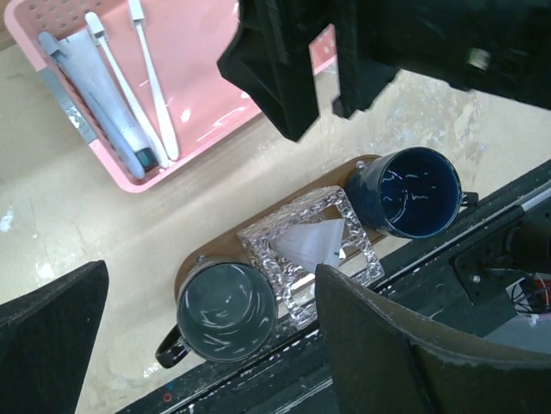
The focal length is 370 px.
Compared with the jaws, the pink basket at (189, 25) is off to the left.
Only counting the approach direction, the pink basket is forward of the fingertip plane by 372 mm.
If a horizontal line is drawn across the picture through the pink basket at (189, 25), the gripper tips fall below it.
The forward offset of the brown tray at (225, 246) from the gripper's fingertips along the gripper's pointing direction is 167 mm.
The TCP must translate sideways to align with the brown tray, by 3 mm right.
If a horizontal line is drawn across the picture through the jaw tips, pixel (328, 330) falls below it.
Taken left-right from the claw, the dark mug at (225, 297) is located 4 mm right.
